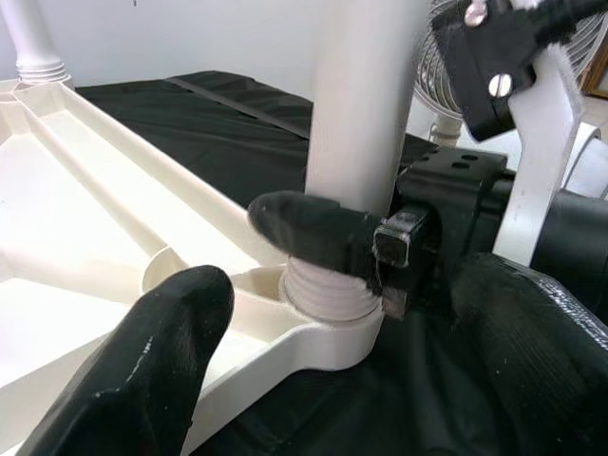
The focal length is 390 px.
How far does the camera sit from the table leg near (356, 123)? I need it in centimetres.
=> Around 12.5 centimetres.
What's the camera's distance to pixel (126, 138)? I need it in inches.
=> That's 11.3 inches.
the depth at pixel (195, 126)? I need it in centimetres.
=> Around 38.8 centimetres.
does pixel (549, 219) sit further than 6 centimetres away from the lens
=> Yes
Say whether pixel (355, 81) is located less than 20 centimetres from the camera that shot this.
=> Yes
